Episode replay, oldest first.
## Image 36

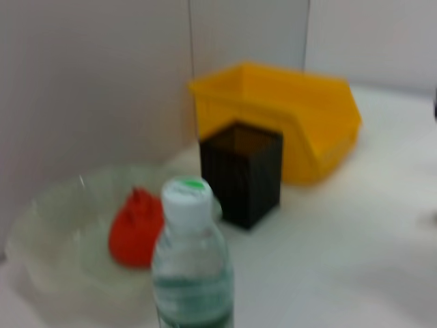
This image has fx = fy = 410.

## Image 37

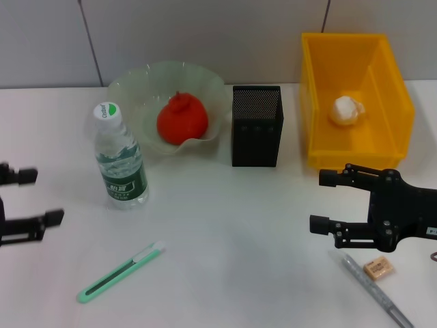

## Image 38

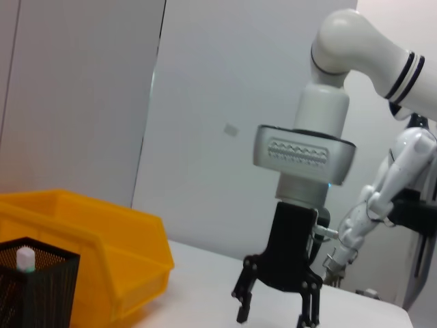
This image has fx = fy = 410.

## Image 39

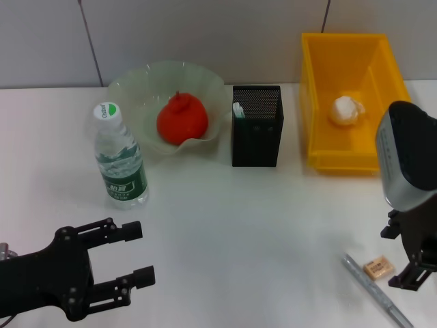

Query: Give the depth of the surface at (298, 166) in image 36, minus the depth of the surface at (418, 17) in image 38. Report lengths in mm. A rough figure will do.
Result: -1694
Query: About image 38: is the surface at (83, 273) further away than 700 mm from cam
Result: no
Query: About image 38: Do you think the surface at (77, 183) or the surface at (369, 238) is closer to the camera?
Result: surface at (77, 183)
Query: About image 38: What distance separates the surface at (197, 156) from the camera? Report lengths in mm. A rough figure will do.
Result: 901
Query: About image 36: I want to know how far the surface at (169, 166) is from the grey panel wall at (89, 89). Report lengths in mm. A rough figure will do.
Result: 186
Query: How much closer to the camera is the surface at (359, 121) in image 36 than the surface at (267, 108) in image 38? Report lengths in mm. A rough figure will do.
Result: 258
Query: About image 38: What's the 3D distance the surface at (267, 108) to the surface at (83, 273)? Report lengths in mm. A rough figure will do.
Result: 527
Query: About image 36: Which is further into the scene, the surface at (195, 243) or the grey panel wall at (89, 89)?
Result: grey panel wall at (89, 89)
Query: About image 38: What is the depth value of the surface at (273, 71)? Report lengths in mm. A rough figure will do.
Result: 859
